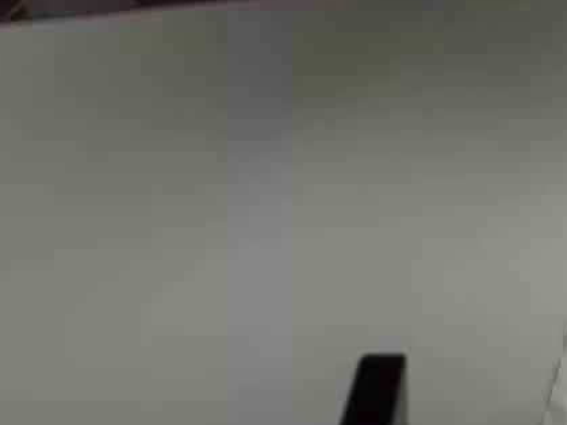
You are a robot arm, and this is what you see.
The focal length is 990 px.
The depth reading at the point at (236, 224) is 61.0 centimeters.
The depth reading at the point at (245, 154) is 59.5 centimeters.
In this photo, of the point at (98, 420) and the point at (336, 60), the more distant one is the point at (98, 420).
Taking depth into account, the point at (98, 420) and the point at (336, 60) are 29.5 centimeters apart.
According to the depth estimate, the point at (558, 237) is 54.8 centimeters from the camera.
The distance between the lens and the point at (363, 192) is 57.8 centimeters.
